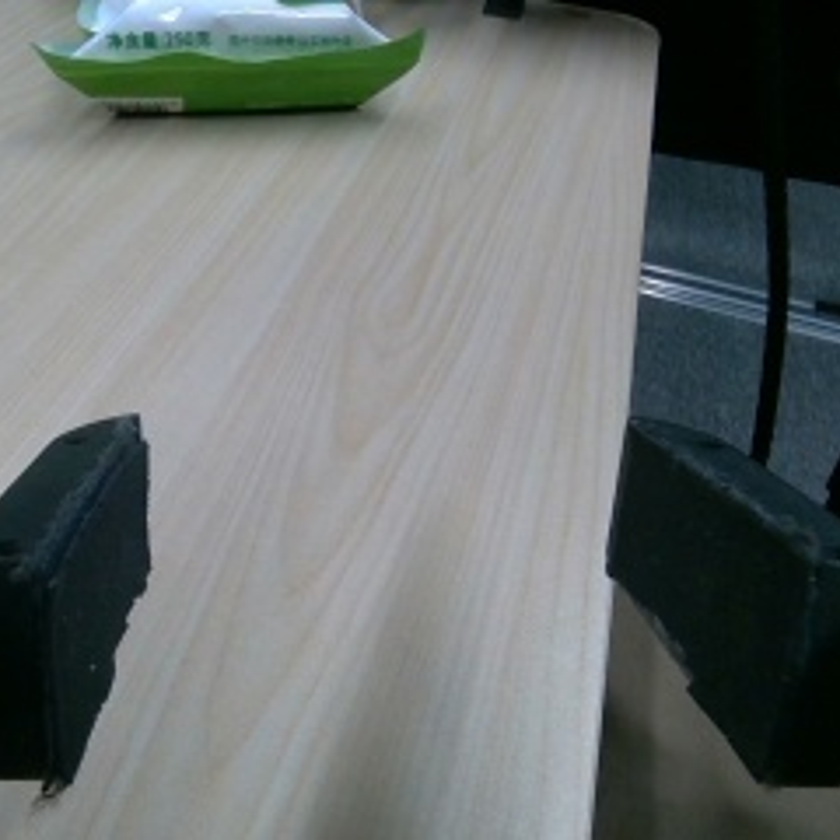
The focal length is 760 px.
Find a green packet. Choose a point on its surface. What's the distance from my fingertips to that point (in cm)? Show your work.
Where the fingertips would meet: pixel (380, 470), depth ~ 11.4 cm
Green packet: pixel (173, 82), depth ~ 29.1 cm
Ahead = object depth - fingertip depth = 29.1 - 11.4 = 17.7 cm
Right of the fingertips ~ -6.4 cm
Down from the fingertips ~ -13.7 cm
Total distance = sqrt(ahead**2 + right**2 + down**2) = sqrt(17.7**2 + (-6.4)**2 + (-13.7)**2) = 23.3 cm
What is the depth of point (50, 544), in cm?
7.2
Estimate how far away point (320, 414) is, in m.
0.205
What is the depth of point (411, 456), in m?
0.196
